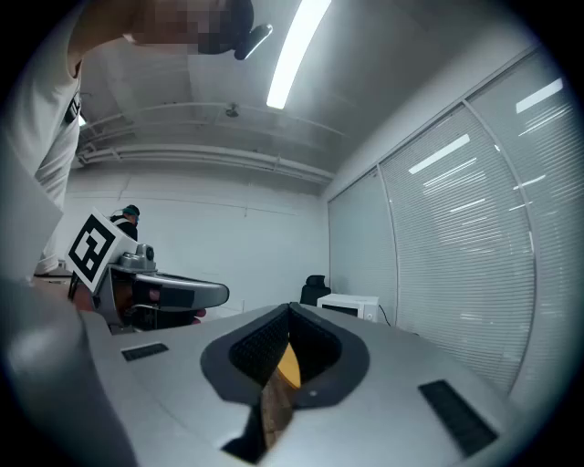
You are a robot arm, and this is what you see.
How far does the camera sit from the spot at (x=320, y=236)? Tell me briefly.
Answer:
Roughly 2.38 m from the viewpoint.
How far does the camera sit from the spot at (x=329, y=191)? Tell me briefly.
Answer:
Approximately 2.26 m.
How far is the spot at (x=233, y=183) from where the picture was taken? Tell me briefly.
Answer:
Close to 2.14 m.
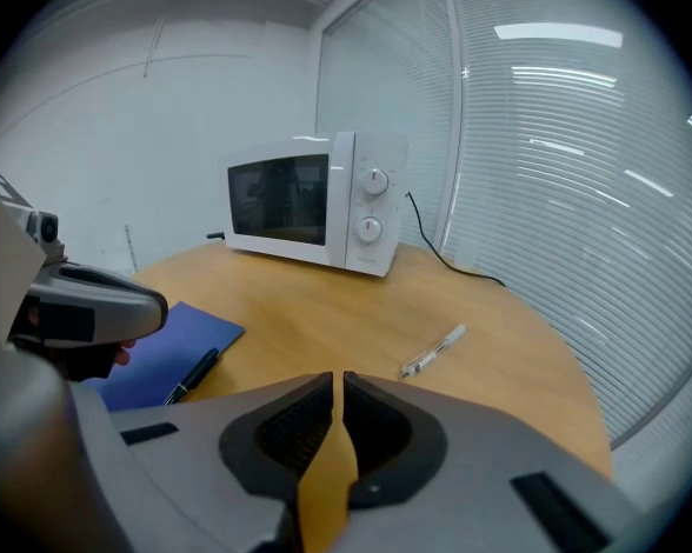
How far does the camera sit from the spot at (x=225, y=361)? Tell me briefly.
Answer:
Roughly 0.15 m from the viewpoint.
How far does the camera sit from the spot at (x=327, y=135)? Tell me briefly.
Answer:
Approximately 0.25 m.
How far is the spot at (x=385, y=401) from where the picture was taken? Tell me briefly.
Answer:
Close to 0.06 m.
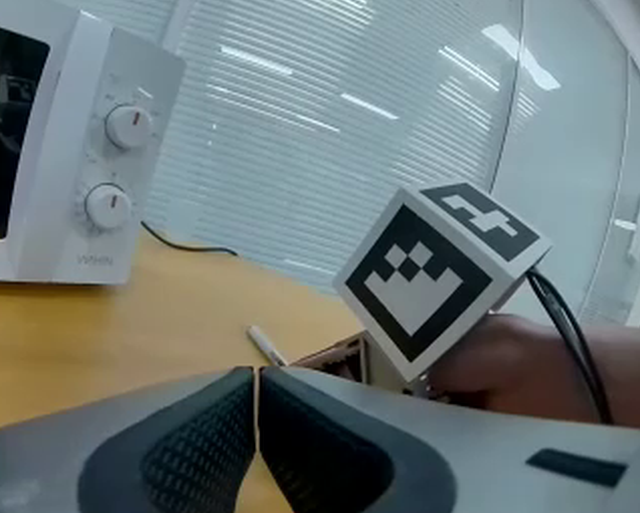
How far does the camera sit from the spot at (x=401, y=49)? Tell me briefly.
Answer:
Roughly 0.77 m from the viewpoint.
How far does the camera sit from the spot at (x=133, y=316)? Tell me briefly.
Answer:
Approximately 0.26 m.
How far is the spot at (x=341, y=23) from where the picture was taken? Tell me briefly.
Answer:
Close to 0.69 m.
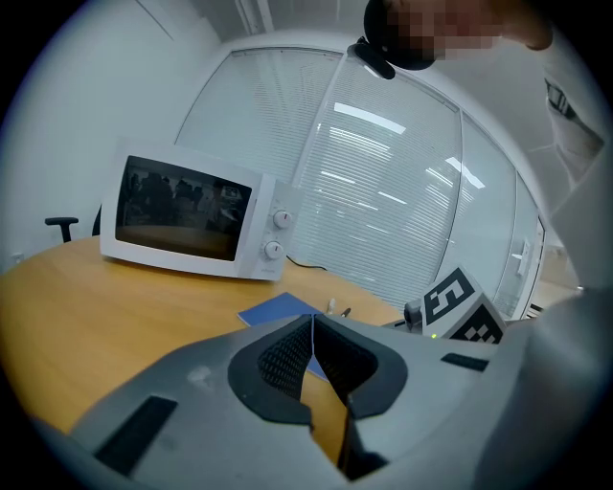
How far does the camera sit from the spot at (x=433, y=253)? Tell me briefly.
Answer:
Roughly 0.78 m from the viewpoint.
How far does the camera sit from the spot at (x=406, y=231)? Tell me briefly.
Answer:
Approximately 0.77 m.
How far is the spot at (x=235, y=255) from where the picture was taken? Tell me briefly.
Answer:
Close to 0.30 m.
